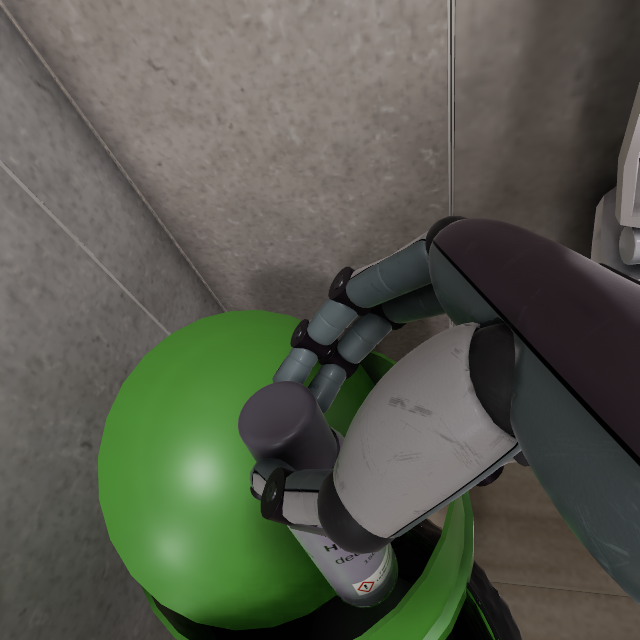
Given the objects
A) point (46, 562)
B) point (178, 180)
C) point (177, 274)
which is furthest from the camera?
point (177, 274)

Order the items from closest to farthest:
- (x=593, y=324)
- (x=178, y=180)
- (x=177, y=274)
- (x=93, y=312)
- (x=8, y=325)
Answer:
(x=593, y=324)
(x=8, y=325)
(x=93, y=312)
(x=178, y=180)
(x=177, y=274)

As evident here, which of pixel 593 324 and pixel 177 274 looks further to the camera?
pixel 177 274

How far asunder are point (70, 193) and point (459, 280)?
1.245 feet

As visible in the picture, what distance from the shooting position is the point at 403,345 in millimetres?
653

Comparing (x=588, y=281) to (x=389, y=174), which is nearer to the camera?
(x=588, y=281)

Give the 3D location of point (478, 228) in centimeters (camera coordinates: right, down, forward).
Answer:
(4.0, -2.3, 10.8)

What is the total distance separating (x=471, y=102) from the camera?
1.106ft

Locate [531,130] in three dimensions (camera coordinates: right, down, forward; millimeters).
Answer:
(174, -156, 350)

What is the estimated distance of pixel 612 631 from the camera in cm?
49.1

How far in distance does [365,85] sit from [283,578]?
1.187 ft

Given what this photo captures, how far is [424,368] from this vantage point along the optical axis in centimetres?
8.6

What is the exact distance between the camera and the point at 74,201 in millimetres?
372

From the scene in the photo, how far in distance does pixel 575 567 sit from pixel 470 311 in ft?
1.995

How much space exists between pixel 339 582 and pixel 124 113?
40.4 centimetres

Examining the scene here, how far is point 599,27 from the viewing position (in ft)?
0.940

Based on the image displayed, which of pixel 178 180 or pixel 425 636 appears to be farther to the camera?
pixel 178 180

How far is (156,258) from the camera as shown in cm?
47.9

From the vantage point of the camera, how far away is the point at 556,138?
35.4 cm

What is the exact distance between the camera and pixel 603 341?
0.064 meters

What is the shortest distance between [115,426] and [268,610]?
15.5 centimetres

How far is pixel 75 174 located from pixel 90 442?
23.7 cm

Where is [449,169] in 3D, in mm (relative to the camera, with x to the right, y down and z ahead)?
(119, -138, 390)
